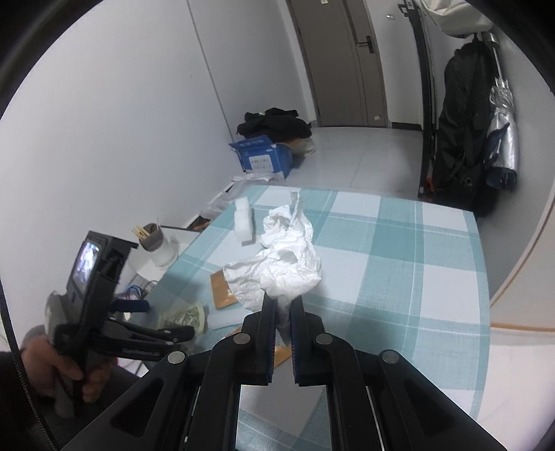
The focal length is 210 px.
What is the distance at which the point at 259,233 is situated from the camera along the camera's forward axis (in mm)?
338

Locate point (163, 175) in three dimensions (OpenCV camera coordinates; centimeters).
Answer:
(-60.3, -33.5, 93.7)

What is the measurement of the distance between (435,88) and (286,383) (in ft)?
4.482

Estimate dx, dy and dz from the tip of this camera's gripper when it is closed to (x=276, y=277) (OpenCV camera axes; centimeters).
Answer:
(-0.4, -1.5, 0.1)

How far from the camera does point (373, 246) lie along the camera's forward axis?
0.263 metres

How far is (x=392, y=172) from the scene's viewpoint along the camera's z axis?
1.212 metres

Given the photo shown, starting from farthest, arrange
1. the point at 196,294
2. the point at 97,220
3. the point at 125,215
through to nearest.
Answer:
the point at 125,215, the point at 97,220, the point at 196,294

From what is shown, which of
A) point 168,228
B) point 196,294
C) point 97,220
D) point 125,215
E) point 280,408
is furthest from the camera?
point 168,228

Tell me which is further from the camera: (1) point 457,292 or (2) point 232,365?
(1) point 457,292

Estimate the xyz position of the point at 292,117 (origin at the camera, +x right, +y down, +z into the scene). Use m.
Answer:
(0.070, -0.829, 1.267)

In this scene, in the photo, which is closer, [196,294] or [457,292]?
[457,292]

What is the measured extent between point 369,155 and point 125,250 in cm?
169.6

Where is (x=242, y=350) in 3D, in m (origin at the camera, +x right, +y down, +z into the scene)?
(-0.015, 0.041, 0.073)

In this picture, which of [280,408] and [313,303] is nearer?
[280,408]

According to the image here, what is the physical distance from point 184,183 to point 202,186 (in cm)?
13.4

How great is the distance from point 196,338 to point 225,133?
133.4 centimetres

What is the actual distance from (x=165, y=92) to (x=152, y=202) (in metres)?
0.596

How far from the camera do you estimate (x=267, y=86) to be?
1518mm

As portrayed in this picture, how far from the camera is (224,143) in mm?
1257

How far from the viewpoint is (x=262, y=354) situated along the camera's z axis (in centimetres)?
7.4

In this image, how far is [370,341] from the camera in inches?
7.03

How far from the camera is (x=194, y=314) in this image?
249 mm

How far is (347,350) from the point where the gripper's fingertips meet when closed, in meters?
0.063

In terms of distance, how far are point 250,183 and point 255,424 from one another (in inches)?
46.73

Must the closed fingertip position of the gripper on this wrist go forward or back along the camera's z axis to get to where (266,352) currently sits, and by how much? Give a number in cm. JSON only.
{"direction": "back", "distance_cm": 5.4}

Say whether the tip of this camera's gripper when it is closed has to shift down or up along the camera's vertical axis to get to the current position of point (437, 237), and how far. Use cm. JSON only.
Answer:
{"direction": "up", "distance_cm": 4.2}

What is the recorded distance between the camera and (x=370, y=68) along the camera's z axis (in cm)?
157.2
